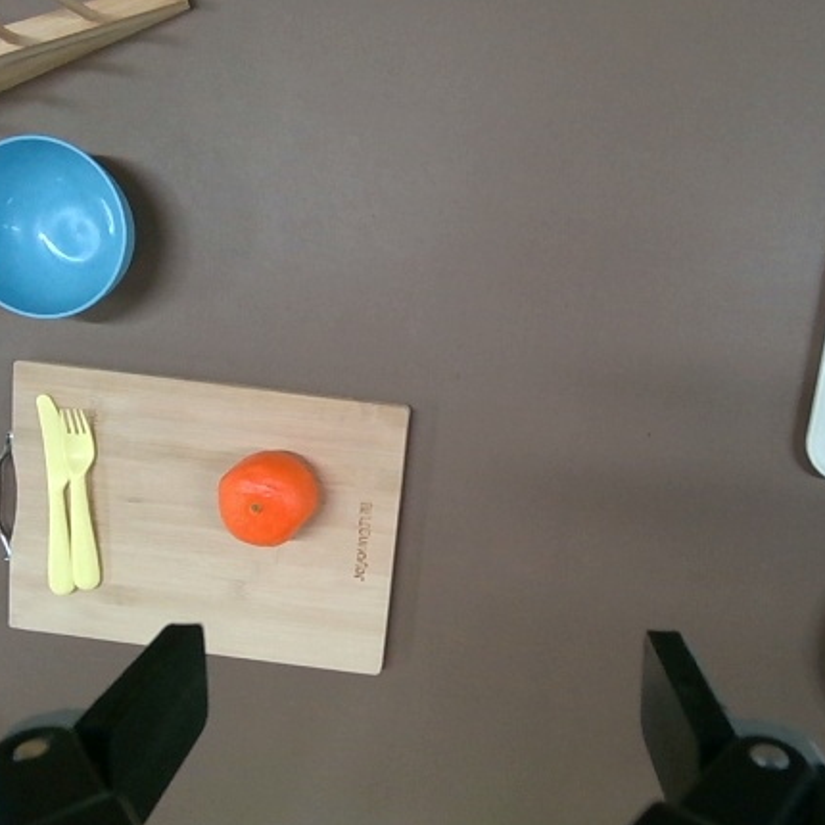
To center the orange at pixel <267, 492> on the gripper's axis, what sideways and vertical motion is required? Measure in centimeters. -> Shift 14.5 cm left and 5.0 cm down.
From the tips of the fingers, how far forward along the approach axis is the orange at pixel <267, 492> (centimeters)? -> Looks like 39.5 cm.
